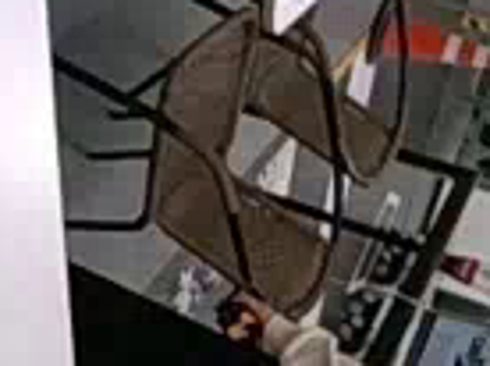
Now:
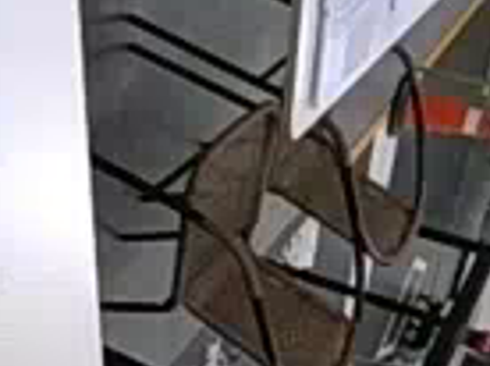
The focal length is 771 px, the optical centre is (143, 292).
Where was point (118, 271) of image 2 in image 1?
[89, 191]
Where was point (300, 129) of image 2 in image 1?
[283, 22]
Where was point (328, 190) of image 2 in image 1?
[308, 104]
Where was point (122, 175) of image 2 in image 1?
[90, 82]
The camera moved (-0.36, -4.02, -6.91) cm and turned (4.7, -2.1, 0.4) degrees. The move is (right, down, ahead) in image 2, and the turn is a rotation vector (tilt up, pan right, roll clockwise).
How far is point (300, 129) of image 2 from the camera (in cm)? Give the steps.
Same point in image 1: (283, 22)
Lens distortion: small
Corrected for the turn = (283, 22) rotated by (-4.7, 2.1, -0.4) degrees = (307, 88)
Shift in y = 88 − 129 = -41 px
Pixels from centre = 88 − 292 = -204 px
Depth = (focal length × move down − pixels from centre × move ahead) / shift = (771 × (-4.02) − (-204) × (-6.91)) / (-41) = (-3099.42 − 1409.64) / (-41) = -4509.06 / (-41) = 110.0 cm
